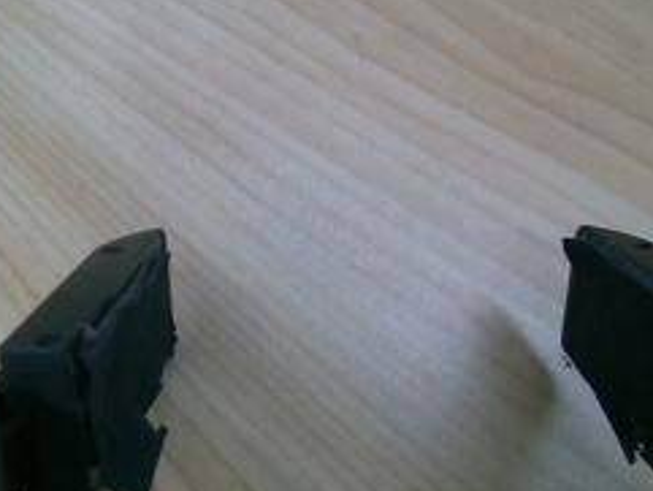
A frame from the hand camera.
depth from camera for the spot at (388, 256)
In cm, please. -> The depth is 11.8 cm.
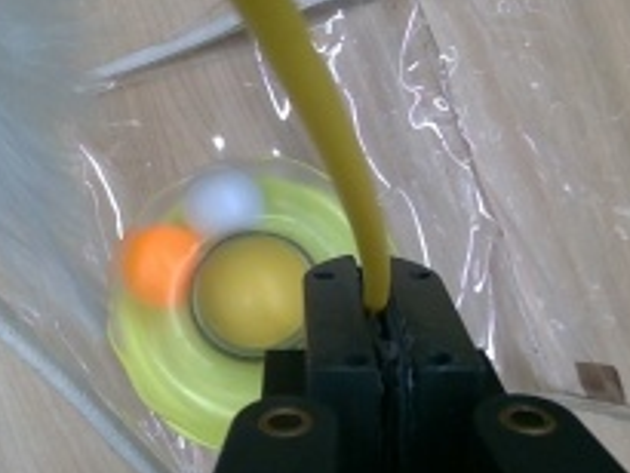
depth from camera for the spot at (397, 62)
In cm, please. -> The depth is 34.4 cm.
